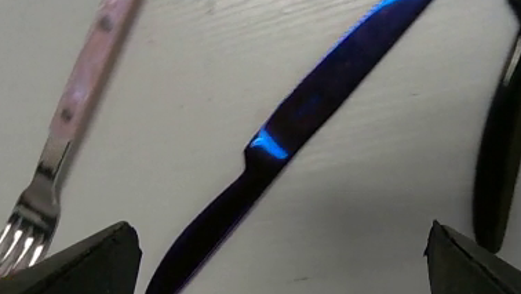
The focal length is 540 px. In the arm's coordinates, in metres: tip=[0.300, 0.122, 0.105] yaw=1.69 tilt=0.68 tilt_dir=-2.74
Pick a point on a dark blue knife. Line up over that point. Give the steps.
Dark blue knife: pixel (354, 55)
Going straight down, the gripper lands at: (337, 167)
Offset right in the picture ≈ 0.007 m
Offset up in the picture ≈ 0.048 m
Picture right, in the arm's axes = (cos(yaw), sin(yaw)) = (cos(1.69), sin(1.69)) = (-0.119, 0.993)
Picture up, in the arm's axes = (-sin(yaw), cos(yaw)) = (-0.993, -0.119)
Move = offset right * picture right + offset up * picture up = 0.007 * (-0.119, 0.993) + 0.048 * (-0.993, -0.119) = (-0.048, 0.001) m
Goal = tip + move = (0.300, 0.122) + (-0.048, 0.001) = (0.252, 0.123) m
Distance to move = sqrt((-0.048)^2 + 0.001^2) = 0.048 m
Already lined up (within 0.02 m)? 0.048 >= 0.02, so no
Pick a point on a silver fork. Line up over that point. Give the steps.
Silver fork: pixel (24, 239)
Going straight down, the gripper lands at: (337, 167)
Offset right in the picture ≈ -0.162 m
Offset up in the picture ≈ -0.047 m
Picture right, in the arm's axes = (cos(yaw), sin(yaw)) = (cos(1.69), sin(1.69)) = (-0.119, 0.993)
Picture up, in the arm's axes = (-sin(yaw), cos(yaw)) = (-0.993, -0.119)
Move = offset right * picture right + offset up * picture up = -0.162 * (-0.119, 0.993) + (-0.047) * (-0.993, -0.119) = (0.066, -0.155) m
Goal = tip + move = (0.300, 0.122) + (0.066, -0.155) = (0.366, -0.033) m
Distance to move = sqrt(0.066^2 + (-0.155)^2) = 0.168 m
Already lined up (within 0.02 m)? 0.168 >= 0.02, so no
